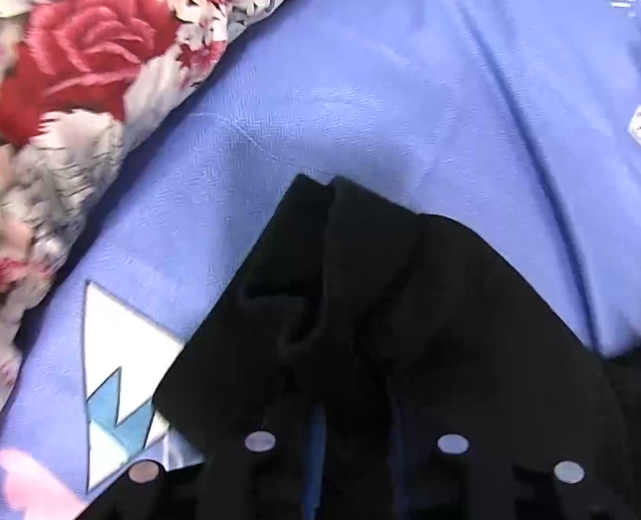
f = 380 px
Estimate the distance from the camera to the spot at [500, 185]. 224 mm.
Compared with the spot at [251, 199], is the spot at [283, 486] closer to the camera? (Y/N) Y.
Check if the spot at [592, 33] is closer to camera than the spot at [104, 213]. (Y/N) N.
